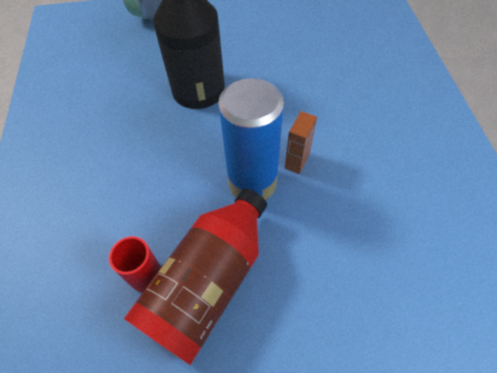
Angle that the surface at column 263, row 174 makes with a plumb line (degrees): 0
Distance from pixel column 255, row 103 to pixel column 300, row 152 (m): 0.106
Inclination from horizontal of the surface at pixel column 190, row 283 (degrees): 9
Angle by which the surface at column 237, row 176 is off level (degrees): 90
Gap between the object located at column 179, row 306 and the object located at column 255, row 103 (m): 0.004
